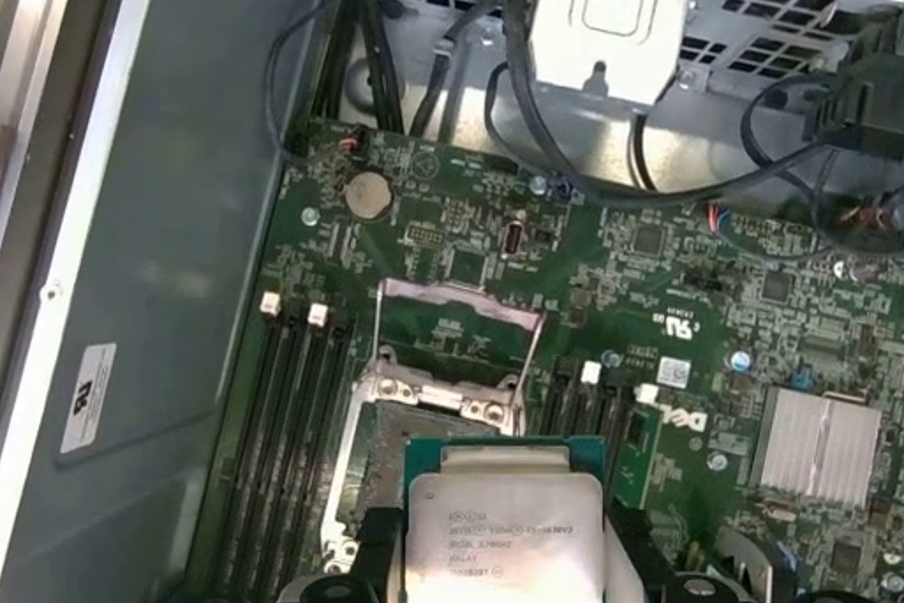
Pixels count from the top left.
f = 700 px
- How about the silver heatsink located at (818, 441), does it exceed 0.89 inches across?
- yes
- What's the straight distance from the silver heatsink located at (818, 441) over to the chip located at (779, 282)? Reply in plain English.
- The direct distance between the silver heatsink located at (818, 441) and the chip located at (779, 282) works out to 2.6 inches.
- Tell me the distance from the viewpoint to the silver heatsink located at (818, 441). Reply in plain English.
- The depth of the silver heatsink located at (818, 441) is 11.2 inches.
